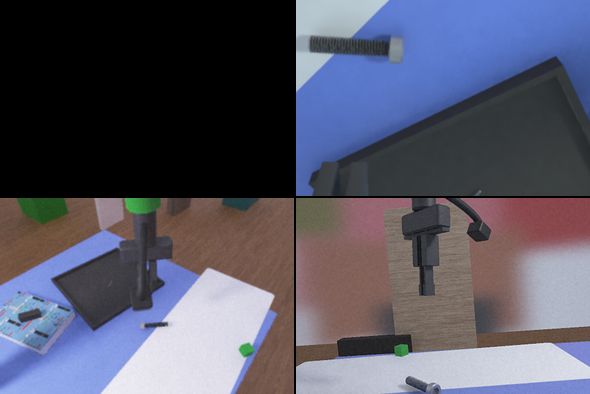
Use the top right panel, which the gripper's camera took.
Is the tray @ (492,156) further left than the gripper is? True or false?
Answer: False.
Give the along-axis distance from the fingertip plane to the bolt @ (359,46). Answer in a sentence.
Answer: The forward distance from the fingertips along the tool axis to the bolt @ (359,46) is 15.3 cm.
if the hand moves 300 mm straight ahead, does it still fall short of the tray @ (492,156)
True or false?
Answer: False.
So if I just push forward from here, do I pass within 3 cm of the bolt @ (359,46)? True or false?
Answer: True.
